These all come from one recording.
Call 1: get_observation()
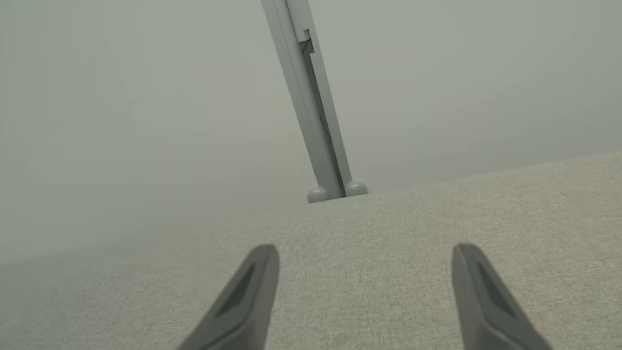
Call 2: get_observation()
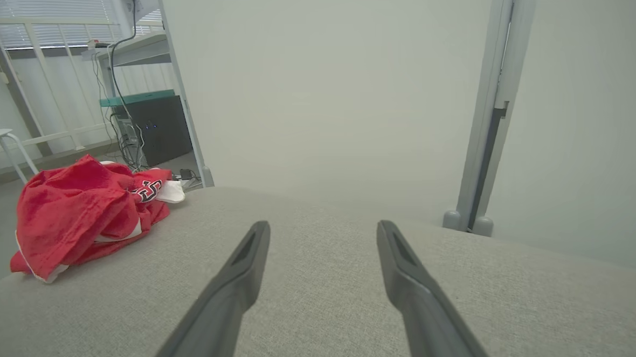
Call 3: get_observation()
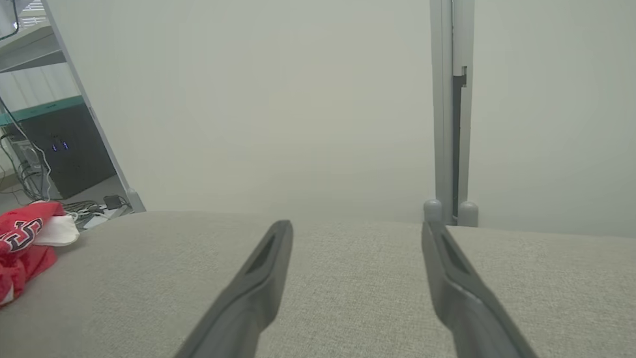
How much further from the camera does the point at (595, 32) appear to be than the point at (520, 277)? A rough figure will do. 7 inches farther.
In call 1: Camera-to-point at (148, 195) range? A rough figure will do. 34 inches, roughly.
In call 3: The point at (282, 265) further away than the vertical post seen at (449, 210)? No.
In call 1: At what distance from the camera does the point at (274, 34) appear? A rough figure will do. Estimated at 28 inches.
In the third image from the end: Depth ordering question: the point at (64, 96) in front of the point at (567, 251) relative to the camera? No.
